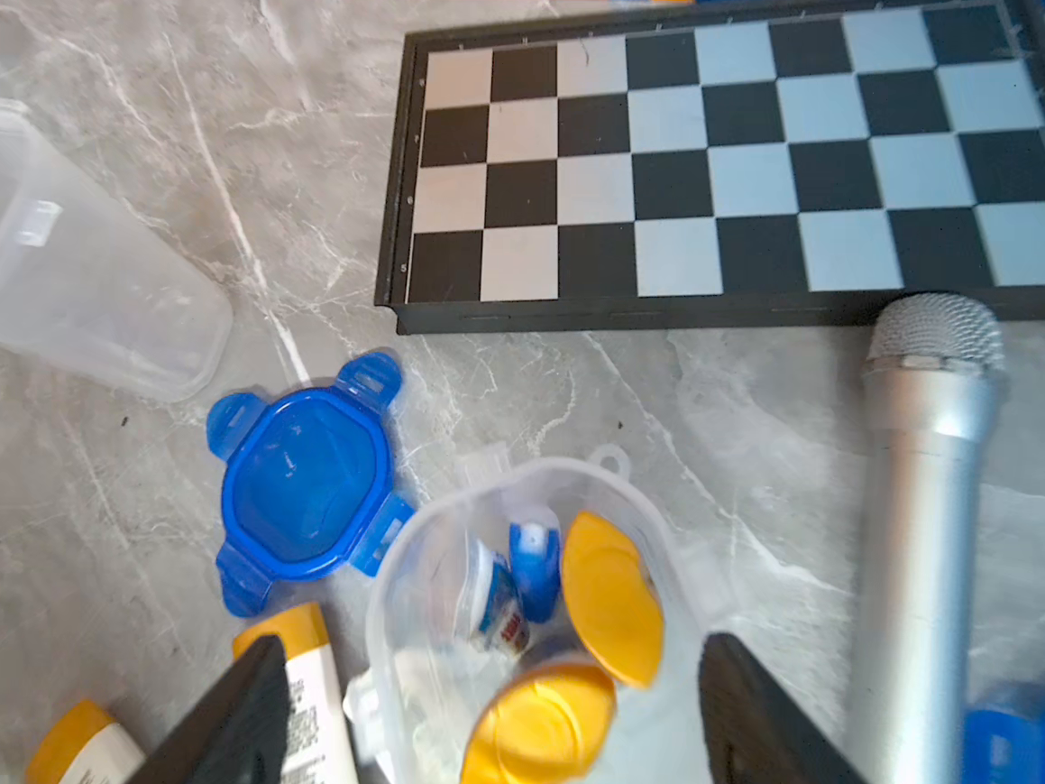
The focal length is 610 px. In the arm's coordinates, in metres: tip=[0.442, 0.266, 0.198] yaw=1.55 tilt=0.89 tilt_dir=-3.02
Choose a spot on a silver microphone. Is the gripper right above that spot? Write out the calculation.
Silver microphone: at (920, 542)
Where the gripper would land: (568, 630)
Error right in the picture ≈ 0.131 m
Error up in the picture ≈ 0.030 m
Picture right, in the arm's axes = (cos(yaw), sin(yaw)) = (cos(1.55), sin(1.55)) = (0.021, 1.000)
Picture up, in the arm's axes = (-sin(yaw), cos(yaw)) = (-1.000, 0.021)
Move = error right * picture right + error up * picture up = 0.131 * (0.021, 1.000) + 0.030 * (-1.000, 0.021) = (-0.027, 0.132) m
New position = tip + move = (0.442, 0.266) + (-0.027, 0.132) = (0.415, 0.398) m
Length of the move = sqrt((-0.027)^2 + 0.132^2) = 0.135 m
Lined up (within 0.02 m)? 0.135 >= 0.02, so no
